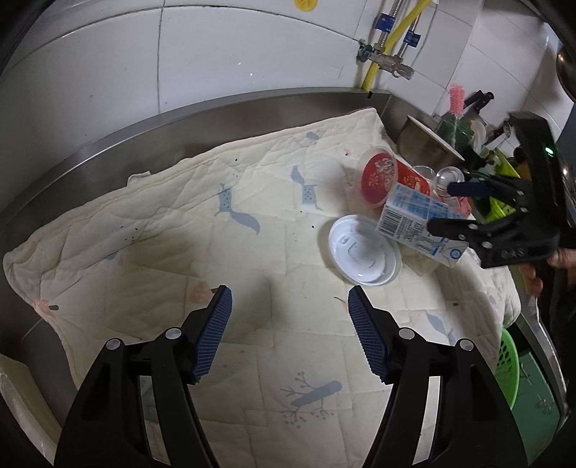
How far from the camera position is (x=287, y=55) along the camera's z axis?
221mm

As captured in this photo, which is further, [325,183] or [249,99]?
[325,183]

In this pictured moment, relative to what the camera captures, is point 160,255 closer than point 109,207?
No

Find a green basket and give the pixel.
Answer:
[508, 364]

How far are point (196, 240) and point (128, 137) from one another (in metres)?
0.124

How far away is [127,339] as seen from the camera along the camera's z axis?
0.136m

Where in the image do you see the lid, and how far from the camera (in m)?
(364, 248), 0.264 m

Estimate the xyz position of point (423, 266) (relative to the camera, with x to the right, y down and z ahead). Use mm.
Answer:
(190, 48, 273)

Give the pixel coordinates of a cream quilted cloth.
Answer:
[202, 230]

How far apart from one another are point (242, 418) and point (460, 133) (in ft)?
2.638

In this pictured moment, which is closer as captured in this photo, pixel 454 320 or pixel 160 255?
pixel 160 255

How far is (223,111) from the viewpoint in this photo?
0.197m

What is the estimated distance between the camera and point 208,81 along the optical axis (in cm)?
17.7

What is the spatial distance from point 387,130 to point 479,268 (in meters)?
0.487

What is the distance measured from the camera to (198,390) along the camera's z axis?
132 mm

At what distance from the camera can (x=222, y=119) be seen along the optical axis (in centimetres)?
20.4

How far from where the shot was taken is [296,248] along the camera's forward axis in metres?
0.243

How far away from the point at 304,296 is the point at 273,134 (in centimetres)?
20.7

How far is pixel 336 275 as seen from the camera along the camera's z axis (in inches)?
9.17

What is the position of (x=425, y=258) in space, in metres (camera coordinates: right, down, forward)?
(0.200, 0.039, 0.282)

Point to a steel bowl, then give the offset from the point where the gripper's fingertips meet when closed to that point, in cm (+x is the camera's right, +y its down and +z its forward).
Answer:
[425, 143], offset (30.5, -23.5, 27.4)
